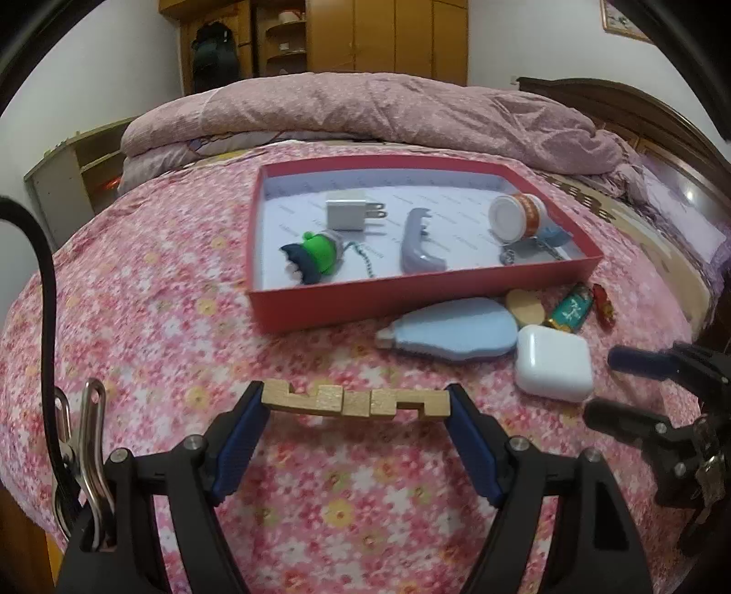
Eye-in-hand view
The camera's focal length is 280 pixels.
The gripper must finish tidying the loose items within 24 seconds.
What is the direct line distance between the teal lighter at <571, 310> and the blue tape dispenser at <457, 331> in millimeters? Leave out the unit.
106
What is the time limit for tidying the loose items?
24 seconds
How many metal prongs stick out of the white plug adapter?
The white plug adapter has two metal prongs.
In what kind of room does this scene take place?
The scene takes place in a bedroom.
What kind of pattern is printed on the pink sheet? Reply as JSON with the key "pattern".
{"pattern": "floral"}
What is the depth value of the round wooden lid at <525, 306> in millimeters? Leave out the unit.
154
